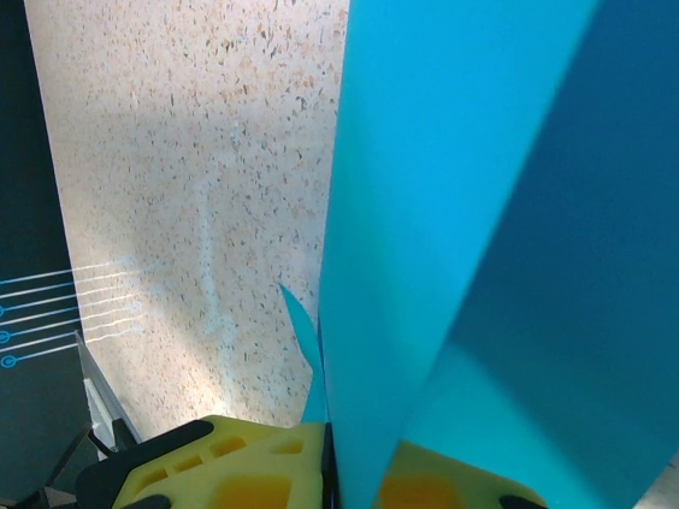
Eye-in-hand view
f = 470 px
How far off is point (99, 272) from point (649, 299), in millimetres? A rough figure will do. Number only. 457
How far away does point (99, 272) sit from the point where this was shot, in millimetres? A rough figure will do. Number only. 438
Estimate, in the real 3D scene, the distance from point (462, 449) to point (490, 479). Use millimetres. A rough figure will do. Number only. 32
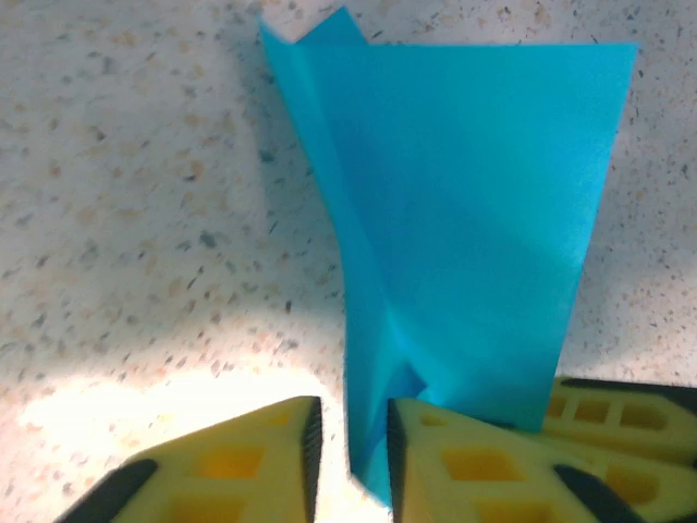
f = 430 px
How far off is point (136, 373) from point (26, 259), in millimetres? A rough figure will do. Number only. 38
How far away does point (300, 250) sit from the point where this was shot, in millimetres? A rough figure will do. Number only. 120
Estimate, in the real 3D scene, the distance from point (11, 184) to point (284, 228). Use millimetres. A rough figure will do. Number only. 62
